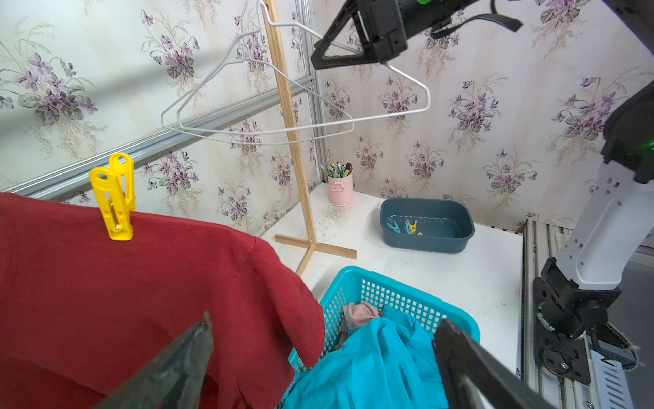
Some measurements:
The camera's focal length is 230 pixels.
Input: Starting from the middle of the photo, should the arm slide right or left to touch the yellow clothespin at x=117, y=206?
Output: Left.
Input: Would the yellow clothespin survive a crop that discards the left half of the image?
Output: No.
